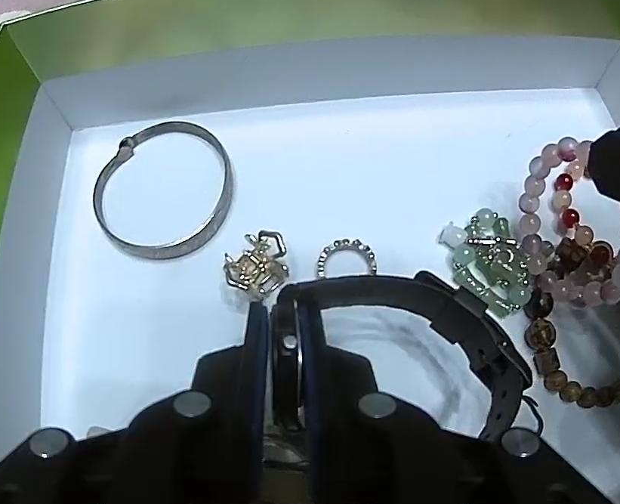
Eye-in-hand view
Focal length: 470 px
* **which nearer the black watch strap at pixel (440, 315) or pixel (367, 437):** Pixel (367, 437).
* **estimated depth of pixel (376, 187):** 182 millimetres.
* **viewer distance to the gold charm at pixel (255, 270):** 153 millimetres.
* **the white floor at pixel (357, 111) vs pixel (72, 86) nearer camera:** Pixel (72, 86).
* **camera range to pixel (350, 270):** 170 millimetres.
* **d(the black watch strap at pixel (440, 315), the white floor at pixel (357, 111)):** 102 millimetres.
